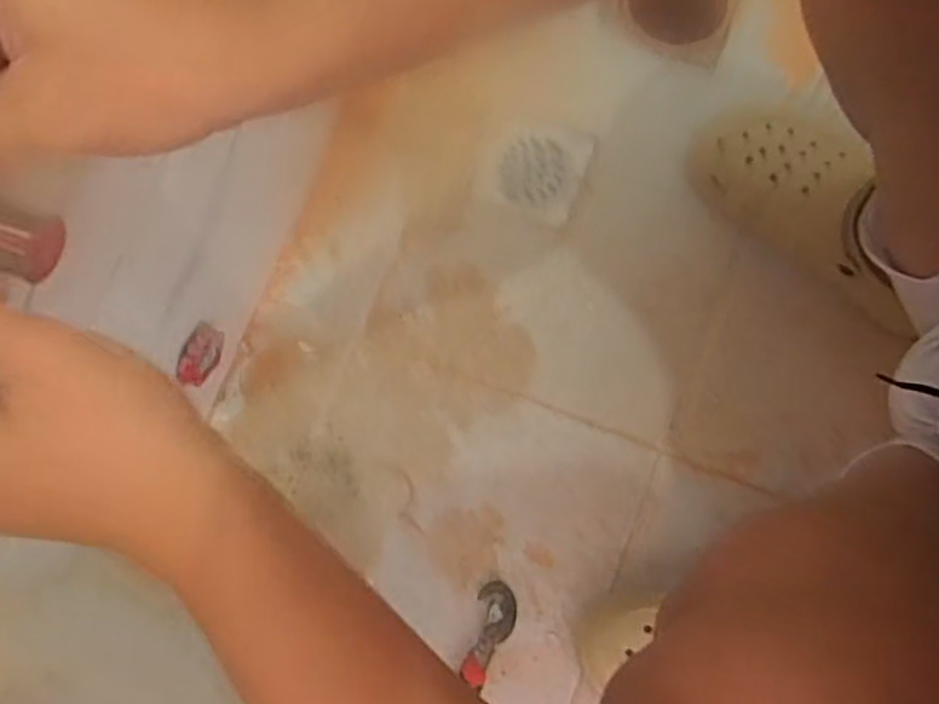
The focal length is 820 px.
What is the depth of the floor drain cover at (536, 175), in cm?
82.1
